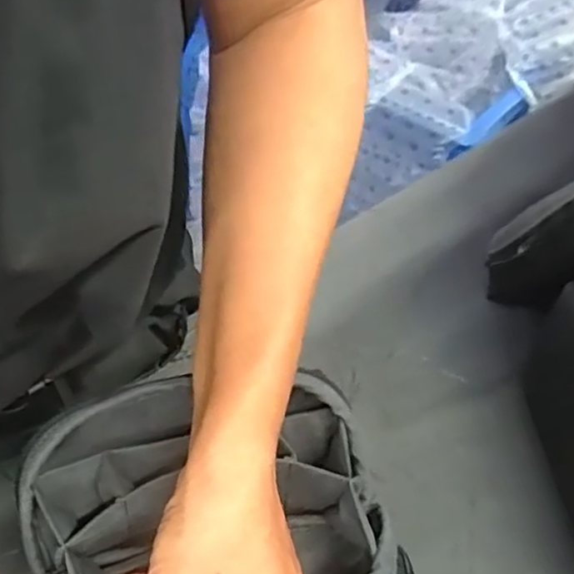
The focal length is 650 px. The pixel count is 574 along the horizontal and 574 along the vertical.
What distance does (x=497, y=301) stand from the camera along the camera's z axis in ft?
1.598

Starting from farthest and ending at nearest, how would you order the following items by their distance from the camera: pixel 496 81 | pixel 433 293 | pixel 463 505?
pixel 496 81
pixel 433 293
pixel 463 505

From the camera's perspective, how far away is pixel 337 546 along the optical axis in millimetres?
306

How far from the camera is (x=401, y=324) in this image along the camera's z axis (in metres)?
0.482

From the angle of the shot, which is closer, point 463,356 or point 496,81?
point 463,356

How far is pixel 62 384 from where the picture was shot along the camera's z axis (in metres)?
0.318

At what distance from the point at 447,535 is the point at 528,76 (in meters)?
1.133

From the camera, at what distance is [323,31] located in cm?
29.5

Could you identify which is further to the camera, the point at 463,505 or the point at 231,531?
the point at 463,505

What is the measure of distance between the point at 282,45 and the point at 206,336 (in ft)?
0.397

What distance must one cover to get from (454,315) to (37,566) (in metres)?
0.341

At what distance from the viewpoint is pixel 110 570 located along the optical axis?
0.893ft

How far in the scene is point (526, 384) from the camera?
1.421ft

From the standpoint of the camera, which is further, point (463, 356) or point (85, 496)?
point (463, 356)

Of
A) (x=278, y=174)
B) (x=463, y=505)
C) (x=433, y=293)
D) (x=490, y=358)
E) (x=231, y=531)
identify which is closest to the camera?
(x=231, y=531)

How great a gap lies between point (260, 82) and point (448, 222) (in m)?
0.307

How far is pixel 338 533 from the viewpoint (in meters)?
0.304

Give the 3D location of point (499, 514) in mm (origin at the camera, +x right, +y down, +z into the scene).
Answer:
(121, 133, 381)

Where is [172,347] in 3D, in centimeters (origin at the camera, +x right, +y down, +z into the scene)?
(-7.3, 3.9, 40.8)

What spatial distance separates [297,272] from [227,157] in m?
0.060

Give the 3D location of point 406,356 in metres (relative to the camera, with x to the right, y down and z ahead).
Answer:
(0.079, 0.051, 0.461)

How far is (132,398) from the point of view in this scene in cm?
28.8

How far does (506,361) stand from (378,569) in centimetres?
23.5
